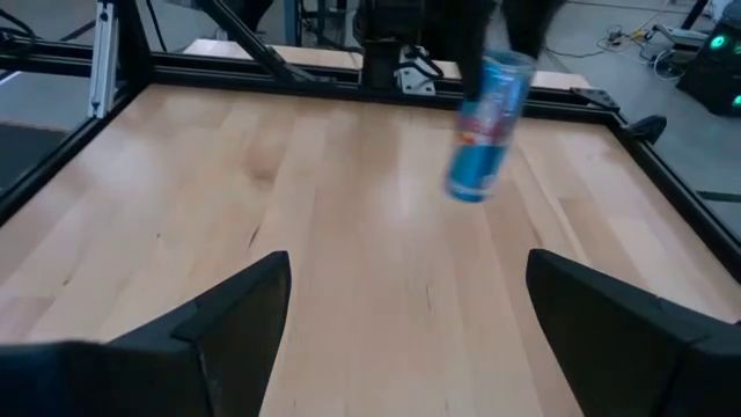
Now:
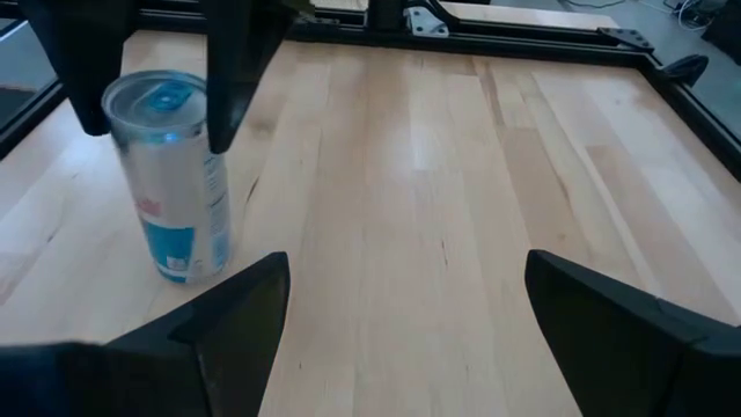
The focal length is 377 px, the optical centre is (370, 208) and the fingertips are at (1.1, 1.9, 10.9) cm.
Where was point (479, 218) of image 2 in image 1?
[461, 265]
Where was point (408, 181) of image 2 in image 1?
[396, 229]
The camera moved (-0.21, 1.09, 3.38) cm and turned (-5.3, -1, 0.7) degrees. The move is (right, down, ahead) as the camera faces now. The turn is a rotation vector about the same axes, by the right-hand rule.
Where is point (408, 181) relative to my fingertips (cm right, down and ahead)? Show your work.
Same point in image 1: (396, 229)
Lens distortion: small
With the camera's turn undone = (396, 229) rotated by (5.3, 1, -0.7) degrees = (403, 194)
Disparity in y = 194 - 181 = 13 px
Pixels from centre = 194 - 208 = -14 px
Depth = (focal length * move down - pixels from centre * move ahead) / disparity = (377 * 1.09 - (-14) * 3.38) / 13 = (410.93 - (-47.32)) / 13 = 458.25 / 13 = 35.2 cm
Right of the camera = (x - centre x) * depth / focal length = (408 - 370) * 35.2 / 377 = 3.5 cm
Down from the camera = (y - centre y) * depth / focal length = (181 - 208) * 35.2 / 377 = -2.5 cm
Offset = (right, down, depth) - fingertips = (3.5, -2.5, 35.2) - (1.1, 1.9, 10.9) = (2.4, -4.4, 24.3) cm
Between the fingers? no
